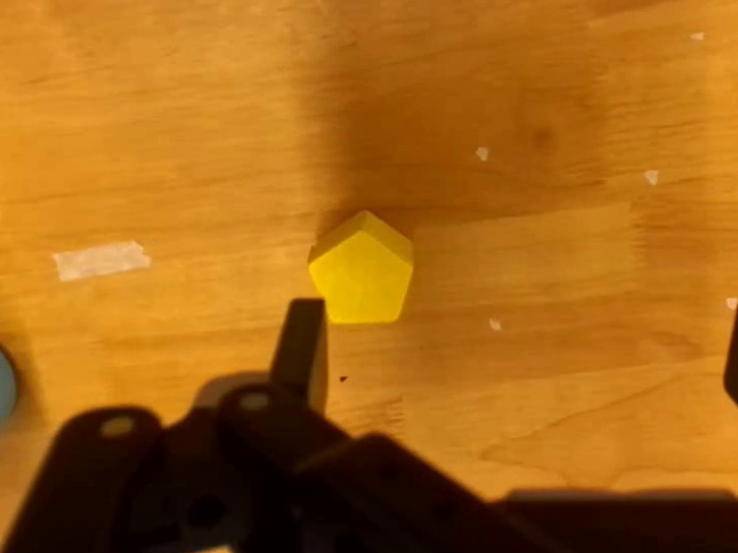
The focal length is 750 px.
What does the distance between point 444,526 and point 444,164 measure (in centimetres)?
25.2

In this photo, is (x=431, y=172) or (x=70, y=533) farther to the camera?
(x=431, y=172)

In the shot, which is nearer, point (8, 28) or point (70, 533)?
point (70, 533)

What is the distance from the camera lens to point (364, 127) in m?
0.317

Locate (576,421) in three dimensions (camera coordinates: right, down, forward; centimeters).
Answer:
(9.8, 6.8, 34.9)

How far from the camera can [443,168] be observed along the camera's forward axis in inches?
12.62

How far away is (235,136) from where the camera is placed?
32.1 centimetres

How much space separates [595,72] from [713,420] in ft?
0.564

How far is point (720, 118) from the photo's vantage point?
30.9cm

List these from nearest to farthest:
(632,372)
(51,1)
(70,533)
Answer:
(70,533) < (51,1) < (632,372)

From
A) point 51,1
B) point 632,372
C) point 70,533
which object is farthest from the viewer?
point 632,372

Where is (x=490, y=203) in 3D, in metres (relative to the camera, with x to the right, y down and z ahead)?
(0.053, -0.032, 0.324)

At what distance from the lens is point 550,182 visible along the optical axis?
1.050ft

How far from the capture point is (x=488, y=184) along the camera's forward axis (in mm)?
322

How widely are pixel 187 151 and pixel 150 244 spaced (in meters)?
0.045

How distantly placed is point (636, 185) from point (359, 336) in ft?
0.459

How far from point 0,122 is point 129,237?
0.232 ft

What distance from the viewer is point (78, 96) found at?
1.047 feet

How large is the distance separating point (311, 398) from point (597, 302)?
0.765ft

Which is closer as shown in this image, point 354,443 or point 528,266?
point 354,443

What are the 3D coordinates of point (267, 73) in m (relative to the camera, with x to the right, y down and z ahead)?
(-0.042, -0.085, 0.313)

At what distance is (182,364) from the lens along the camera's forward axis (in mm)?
349

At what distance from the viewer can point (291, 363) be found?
0.128 m
